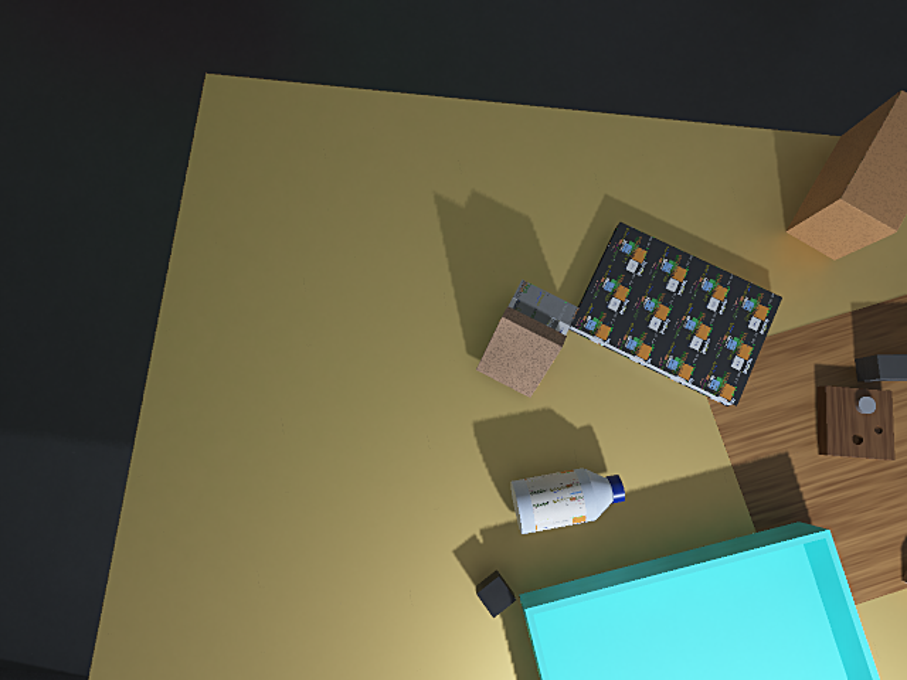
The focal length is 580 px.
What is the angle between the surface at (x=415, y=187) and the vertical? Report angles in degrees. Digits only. 90
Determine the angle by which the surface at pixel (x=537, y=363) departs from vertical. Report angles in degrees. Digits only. 37
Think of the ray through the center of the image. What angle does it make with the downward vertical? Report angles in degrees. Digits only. 9
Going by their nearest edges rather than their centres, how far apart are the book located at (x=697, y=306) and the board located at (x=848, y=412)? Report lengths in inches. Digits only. 3.4
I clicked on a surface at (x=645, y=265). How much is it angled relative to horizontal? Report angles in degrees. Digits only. 0
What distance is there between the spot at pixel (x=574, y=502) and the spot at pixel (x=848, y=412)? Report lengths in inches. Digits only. 13.6
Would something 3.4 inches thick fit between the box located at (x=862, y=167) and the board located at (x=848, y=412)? Yes.
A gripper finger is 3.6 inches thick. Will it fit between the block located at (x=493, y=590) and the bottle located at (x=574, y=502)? No.
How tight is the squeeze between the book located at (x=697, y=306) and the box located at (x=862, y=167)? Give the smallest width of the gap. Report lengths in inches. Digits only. 3.5
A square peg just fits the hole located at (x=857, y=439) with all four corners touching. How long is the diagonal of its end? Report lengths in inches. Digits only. 0.5
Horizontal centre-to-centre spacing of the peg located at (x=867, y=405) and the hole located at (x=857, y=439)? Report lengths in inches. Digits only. 1.6
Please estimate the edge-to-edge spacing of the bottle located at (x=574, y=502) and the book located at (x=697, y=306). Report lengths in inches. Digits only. 5.2
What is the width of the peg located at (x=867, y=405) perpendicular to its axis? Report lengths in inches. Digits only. 0.8
